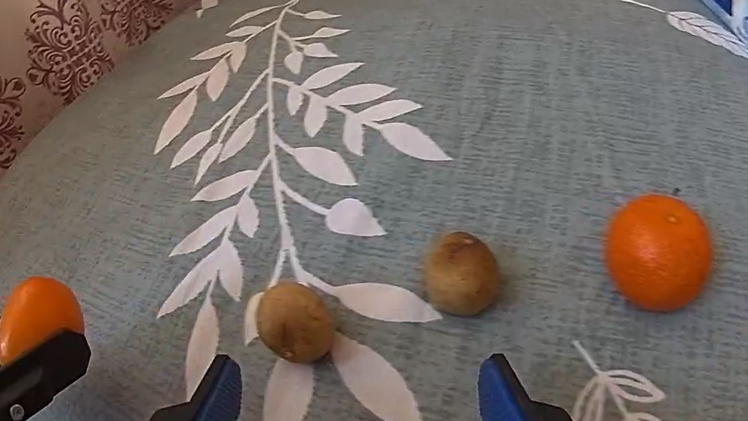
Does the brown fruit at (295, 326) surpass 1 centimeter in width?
Yes.
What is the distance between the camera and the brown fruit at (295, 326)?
It's roughly 14.9 centimeters from the lens.
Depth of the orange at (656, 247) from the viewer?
Close to 12.3 centimeters.
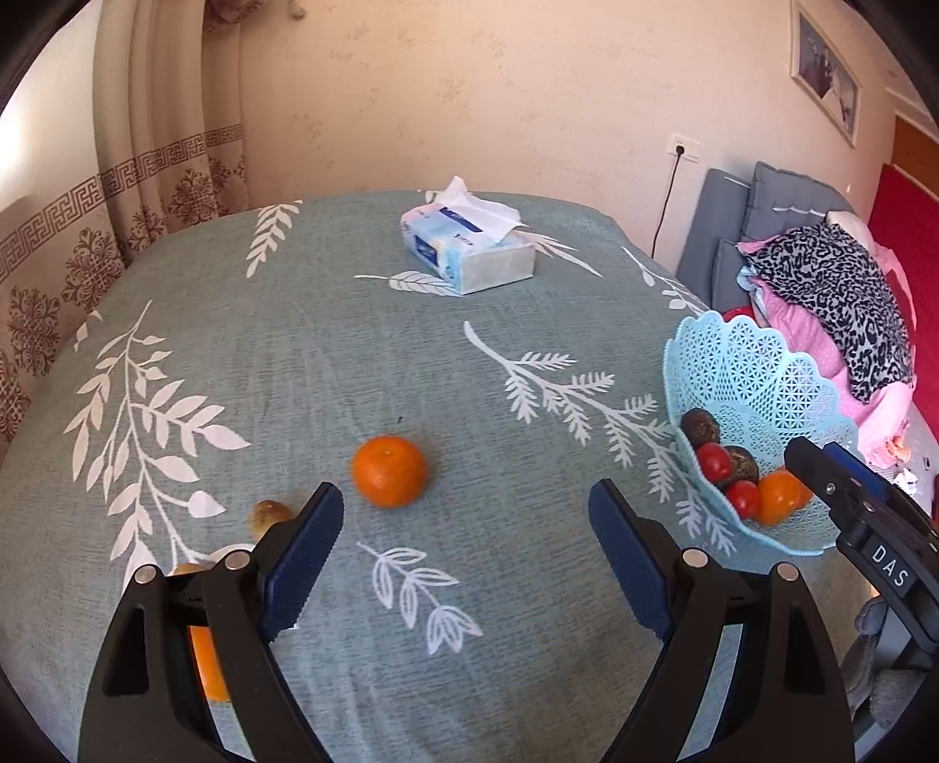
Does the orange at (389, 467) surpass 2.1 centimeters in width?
Yes.
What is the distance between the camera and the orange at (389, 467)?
It's roughly 17.5 centimeters from the lens.
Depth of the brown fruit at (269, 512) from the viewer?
Close to 15.6 centimeters.
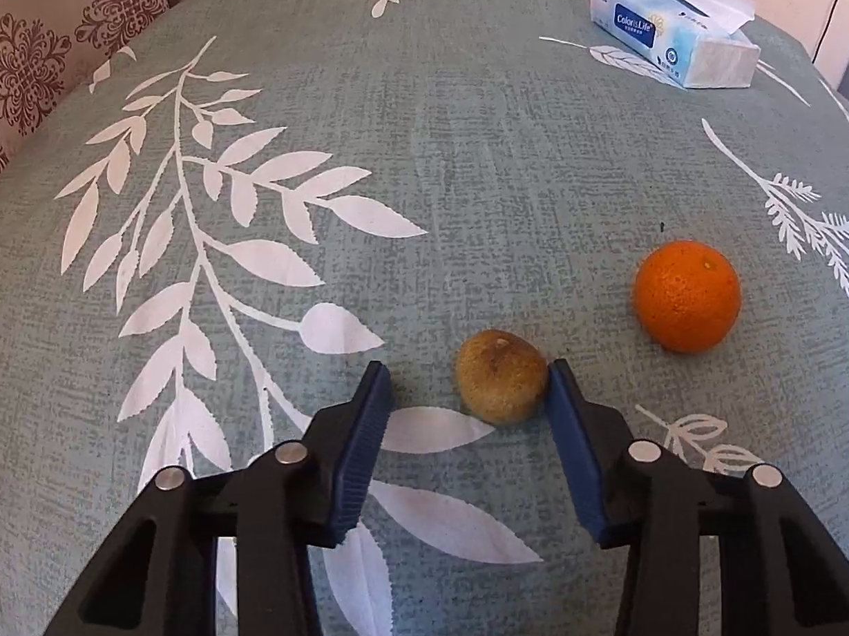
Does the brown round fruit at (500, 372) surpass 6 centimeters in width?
No.
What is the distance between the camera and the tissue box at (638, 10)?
It's roughly 26.0 centimeters from the lens.
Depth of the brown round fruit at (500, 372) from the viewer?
Close to 11.1 centimeters.
